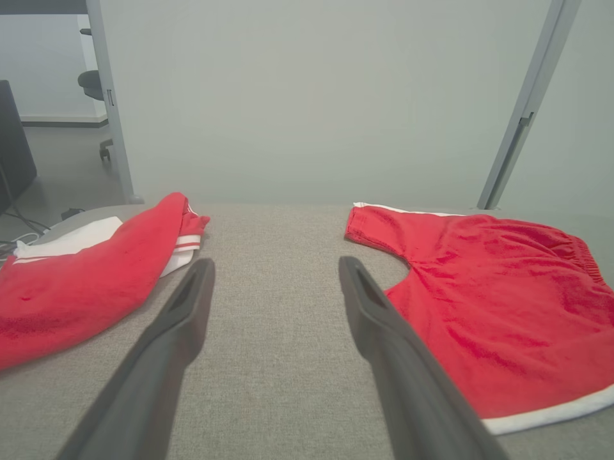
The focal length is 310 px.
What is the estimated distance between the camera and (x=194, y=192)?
0.841m

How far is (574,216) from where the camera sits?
24.02 inches

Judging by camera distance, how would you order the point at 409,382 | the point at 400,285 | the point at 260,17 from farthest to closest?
the point at 260,17 > the point at 400,285 > the point at 409,382

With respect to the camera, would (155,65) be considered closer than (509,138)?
Yes

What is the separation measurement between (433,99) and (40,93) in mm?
3055

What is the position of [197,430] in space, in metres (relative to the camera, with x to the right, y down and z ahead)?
(-0.076, 0.142, 0.208)

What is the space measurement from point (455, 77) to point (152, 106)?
28.22 inches

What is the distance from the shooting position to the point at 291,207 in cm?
53.4

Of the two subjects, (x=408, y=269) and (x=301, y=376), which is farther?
(x=408, y=269)

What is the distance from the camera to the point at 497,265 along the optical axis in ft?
1.250

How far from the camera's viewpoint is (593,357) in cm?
26.7

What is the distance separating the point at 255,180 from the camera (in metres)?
0.842

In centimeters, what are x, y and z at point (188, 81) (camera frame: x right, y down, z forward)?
(-27.0, -34.0, 70.9)

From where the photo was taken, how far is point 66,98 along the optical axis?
2.428m

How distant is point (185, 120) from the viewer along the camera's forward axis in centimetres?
74.9

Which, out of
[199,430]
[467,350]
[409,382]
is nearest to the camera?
[409,382]

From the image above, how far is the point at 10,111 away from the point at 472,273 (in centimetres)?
189.3

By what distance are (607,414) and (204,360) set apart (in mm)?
331

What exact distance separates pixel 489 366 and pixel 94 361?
0.330 m

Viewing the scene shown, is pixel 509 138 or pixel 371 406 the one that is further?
pixel 509 138

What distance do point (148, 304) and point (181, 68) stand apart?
0.602 m

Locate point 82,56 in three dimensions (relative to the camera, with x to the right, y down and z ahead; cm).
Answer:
(-173.0, -135.2, 230.5)

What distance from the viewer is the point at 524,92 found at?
0.808 m
